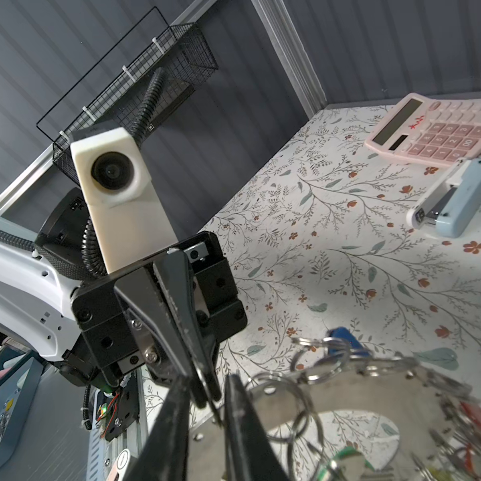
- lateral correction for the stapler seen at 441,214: right
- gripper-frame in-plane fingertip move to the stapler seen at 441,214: right by 0.27 m, then down by 0.03 m
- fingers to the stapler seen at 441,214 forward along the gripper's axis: 0.22 m
